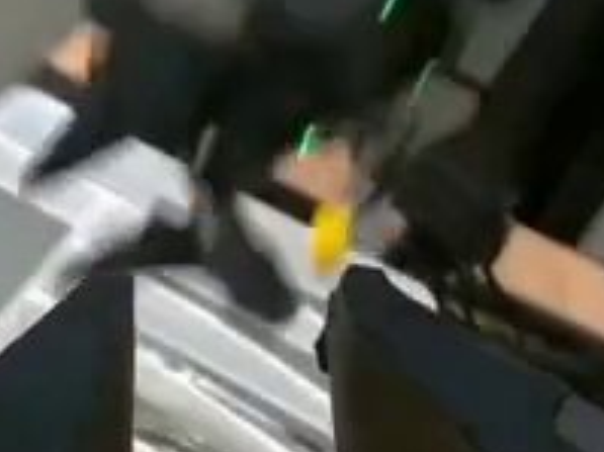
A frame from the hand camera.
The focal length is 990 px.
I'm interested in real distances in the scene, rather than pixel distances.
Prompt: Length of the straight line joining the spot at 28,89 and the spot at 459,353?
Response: 0.781m

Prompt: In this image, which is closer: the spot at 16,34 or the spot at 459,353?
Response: The spot at 459,353

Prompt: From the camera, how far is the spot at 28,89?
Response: 0.816m

